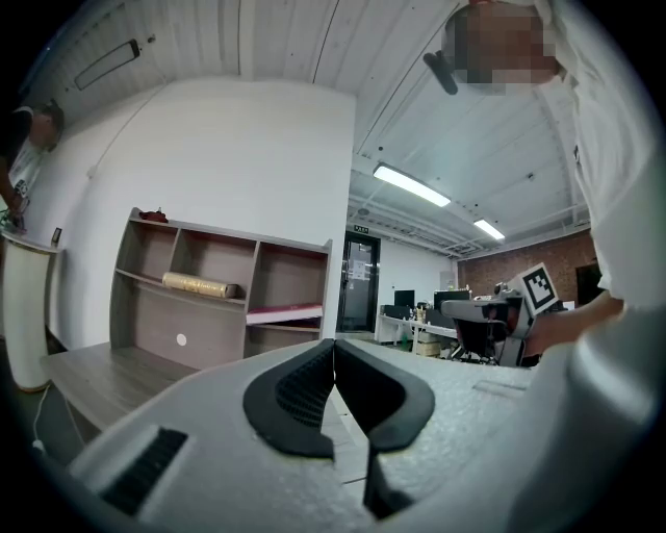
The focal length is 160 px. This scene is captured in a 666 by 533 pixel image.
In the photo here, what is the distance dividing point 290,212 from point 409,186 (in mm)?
1640

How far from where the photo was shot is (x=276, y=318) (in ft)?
1.487

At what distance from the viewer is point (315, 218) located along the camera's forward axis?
2.358 feet

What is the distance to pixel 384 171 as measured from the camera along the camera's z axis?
1512mm

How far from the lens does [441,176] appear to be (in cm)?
188.2

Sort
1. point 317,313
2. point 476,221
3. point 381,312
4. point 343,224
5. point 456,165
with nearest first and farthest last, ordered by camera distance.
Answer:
point 317,313
point 343,224
point 456,165
point 476,221
point 381,312

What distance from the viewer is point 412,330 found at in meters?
3.373

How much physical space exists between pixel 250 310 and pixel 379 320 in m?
3.587

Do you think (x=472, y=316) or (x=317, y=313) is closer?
(x=472, y=316)

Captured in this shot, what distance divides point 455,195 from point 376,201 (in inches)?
56.01

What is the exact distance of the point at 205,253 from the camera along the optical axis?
1.803ft

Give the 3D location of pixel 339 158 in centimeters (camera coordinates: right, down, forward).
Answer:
(3.7, -62.5, 82.6)

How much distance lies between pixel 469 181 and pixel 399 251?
2.599 metres

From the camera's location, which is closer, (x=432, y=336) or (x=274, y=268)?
(x=274, y=268)

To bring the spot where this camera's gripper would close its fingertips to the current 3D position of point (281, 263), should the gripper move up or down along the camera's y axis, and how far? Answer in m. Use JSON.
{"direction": "up", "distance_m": 0.055}

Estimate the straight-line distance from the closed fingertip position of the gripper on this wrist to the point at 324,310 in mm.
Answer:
431

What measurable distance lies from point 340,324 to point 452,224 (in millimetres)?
3446

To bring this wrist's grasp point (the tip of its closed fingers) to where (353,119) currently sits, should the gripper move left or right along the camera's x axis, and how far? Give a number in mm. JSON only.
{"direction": "right", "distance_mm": 144}

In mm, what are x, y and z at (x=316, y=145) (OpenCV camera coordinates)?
(-98, -706, 796)

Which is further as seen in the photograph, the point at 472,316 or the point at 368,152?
the point at 368,152

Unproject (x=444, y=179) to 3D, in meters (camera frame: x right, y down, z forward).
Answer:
(1.694, -1.293, 1.927)

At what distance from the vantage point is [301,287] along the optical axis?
654 millimetres

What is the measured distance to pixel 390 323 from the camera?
362.5 centimetres

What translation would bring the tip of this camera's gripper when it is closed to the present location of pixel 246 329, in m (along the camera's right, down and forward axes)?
(-0.301, 0.165, 0.355)

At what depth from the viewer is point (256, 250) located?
1.611ft

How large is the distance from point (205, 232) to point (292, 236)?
0.347 meters

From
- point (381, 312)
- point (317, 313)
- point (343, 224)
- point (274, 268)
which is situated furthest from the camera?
point (381, 312)
